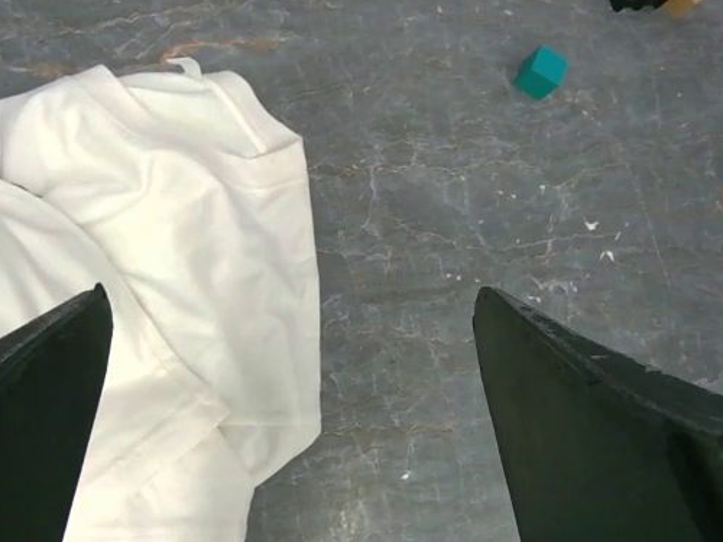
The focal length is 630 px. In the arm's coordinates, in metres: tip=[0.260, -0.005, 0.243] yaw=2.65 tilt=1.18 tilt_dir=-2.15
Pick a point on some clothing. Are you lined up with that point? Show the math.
Clothing: pixel (122, 184)
Going straight down, the gripper lands at: (211, 369)
Gap right in the picture ≈ -0.056 m
Gap up in the picture ≈ 0.100 m
Picture right, in the arm's axes = (cos(yaw), sin(yaw)) = (cos(2.65), sin(2.65)) = (-0.882, 0.472)
Picture up, in the arm's axes = (-sin(yaw), cos(yaw)) = (-0.472, -0.882)
Move = gap right × picture right + gap up × picture up = -0.056 × (-0.882, 0.472) + 0.100 × (-0.472, -0.882) = (0.002, -0.115) m
Target = tip + move = (0.260, -0.005) + (0.002, -0.115) = (0.262, -0.120) m
Distance to move = √(0.002² + (-0.115)²) = 0.115 m
Lined up (within 0.02 m)? 0.115 ≥ 0.02, so no
